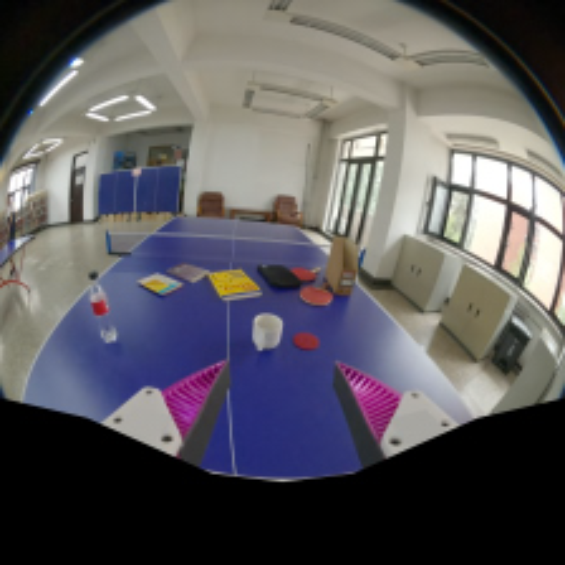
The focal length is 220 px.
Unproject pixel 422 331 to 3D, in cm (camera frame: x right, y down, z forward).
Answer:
(172.4, 61.6, 227.8)

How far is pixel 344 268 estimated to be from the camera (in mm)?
1080

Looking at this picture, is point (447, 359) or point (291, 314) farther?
point (447, 359)

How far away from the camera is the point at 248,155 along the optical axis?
551.8 centimetres

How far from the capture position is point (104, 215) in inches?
198.86

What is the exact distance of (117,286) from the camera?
83.6 centimetres

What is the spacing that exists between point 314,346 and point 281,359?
5.23 inches

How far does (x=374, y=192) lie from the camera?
4.203m

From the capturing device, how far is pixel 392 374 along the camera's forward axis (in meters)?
0.617

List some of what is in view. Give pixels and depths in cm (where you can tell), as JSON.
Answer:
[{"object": "yellow book", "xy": [233, 283], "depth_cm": 101.6}, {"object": "white cup", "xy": [268, 331]}, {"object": "red bowl", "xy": [316, 296], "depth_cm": 104.9}, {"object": "small red disc", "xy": [306, 339], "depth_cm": 74.9}]

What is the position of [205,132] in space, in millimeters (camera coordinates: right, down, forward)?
(-2093, -4044, 4678)

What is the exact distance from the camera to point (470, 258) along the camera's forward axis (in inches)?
102.82

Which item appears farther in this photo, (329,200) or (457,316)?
(329,200)

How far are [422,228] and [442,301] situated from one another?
4.541 feet

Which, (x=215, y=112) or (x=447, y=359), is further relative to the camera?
(x=215, y=112)

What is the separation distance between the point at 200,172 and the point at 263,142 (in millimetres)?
1993

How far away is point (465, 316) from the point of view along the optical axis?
6.591 feet

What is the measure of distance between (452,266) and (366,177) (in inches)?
117.88
